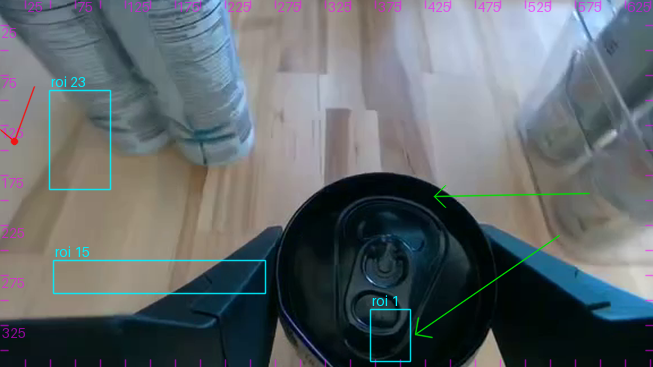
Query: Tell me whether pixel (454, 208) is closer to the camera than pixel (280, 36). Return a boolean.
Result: true
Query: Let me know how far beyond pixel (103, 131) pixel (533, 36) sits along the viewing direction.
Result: 11.3 cm
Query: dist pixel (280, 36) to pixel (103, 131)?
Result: 18.0 cm
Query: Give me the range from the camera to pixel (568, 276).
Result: 7.1 cm
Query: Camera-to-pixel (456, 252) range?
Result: 9.0 cm
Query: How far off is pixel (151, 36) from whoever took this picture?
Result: 17.5 cm
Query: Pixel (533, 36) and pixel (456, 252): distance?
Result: 37.8 cm
